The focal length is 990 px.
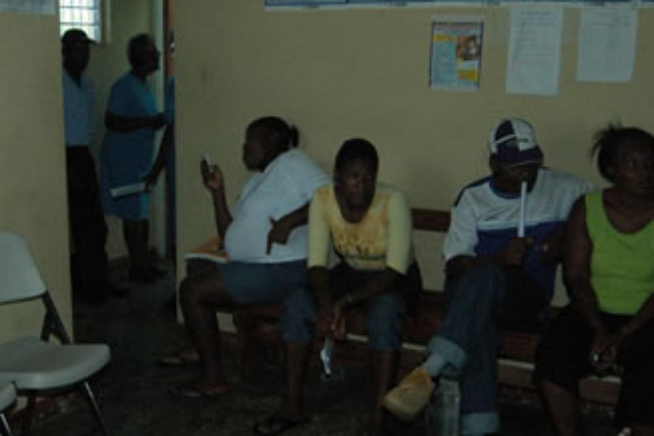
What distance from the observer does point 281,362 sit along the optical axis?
5.25m

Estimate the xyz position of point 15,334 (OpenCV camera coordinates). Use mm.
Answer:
(-1408, 523, 4356)

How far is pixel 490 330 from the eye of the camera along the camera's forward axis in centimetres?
402

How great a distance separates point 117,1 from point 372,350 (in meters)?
4.05

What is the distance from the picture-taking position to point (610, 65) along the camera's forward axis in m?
4.64

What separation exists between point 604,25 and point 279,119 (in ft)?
5.06

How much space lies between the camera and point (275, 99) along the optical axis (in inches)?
210

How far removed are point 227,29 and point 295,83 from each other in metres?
0.50

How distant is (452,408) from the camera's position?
420 centimetres

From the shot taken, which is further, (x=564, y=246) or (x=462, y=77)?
(x=462, y=77)

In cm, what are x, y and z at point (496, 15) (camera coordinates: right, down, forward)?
(78, -94, 482)

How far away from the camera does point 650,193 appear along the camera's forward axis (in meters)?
4.03

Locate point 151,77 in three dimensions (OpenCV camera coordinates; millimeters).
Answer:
(-1317, -1053, 7440)

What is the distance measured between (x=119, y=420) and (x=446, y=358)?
4.93 ft

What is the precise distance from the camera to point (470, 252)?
436cm

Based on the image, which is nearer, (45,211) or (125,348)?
(45,211)

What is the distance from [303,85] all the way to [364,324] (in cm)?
149

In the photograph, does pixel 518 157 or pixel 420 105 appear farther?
pixel 420 105

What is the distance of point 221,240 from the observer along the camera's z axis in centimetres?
528

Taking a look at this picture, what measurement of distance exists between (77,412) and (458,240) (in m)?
1.91

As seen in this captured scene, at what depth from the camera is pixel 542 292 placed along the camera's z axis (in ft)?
14.1
